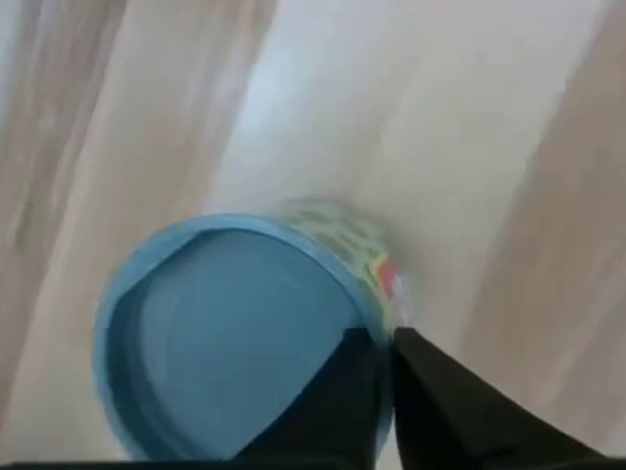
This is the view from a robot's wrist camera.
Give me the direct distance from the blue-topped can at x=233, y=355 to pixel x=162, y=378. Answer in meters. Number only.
0.018
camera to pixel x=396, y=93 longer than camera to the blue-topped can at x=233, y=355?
yes
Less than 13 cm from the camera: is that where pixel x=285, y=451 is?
yes
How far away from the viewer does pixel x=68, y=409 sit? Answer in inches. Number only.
7.5
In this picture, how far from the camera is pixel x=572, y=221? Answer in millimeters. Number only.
159
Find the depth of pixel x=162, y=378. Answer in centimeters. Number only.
12.1
